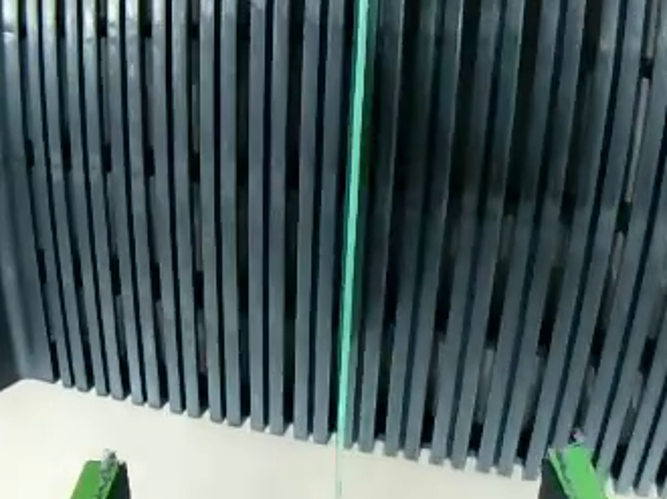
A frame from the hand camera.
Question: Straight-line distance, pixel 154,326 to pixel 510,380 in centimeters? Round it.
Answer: 12

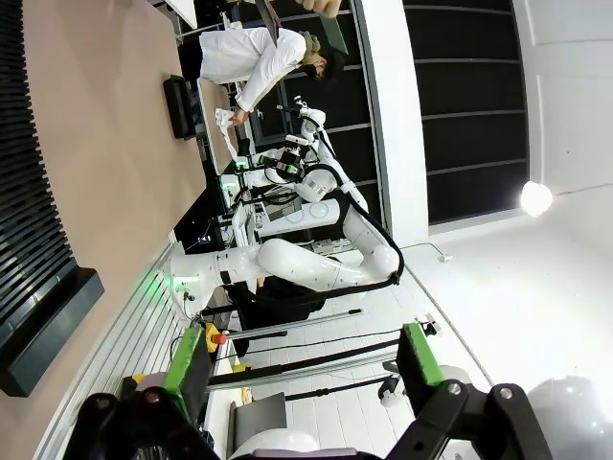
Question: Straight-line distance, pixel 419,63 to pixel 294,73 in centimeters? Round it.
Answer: 179

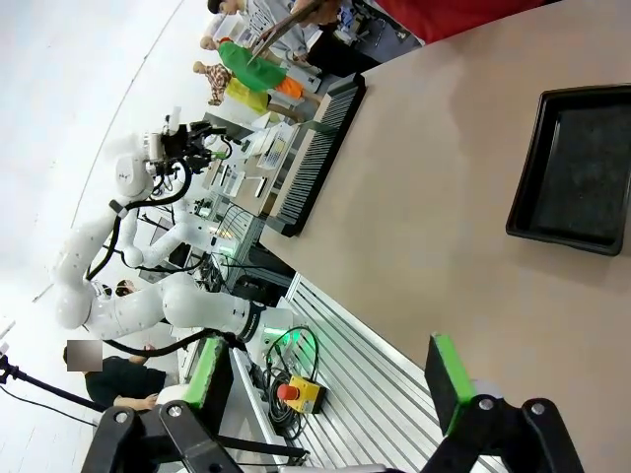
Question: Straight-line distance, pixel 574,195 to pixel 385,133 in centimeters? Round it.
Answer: 48

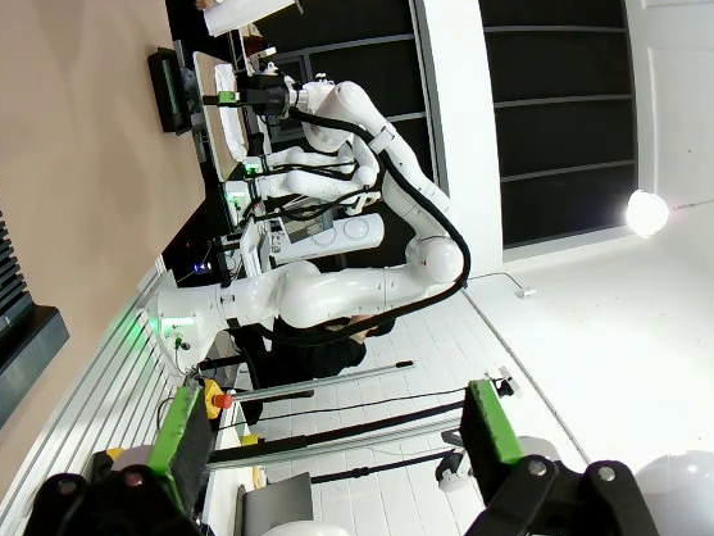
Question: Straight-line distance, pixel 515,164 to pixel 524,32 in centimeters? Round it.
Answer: 152

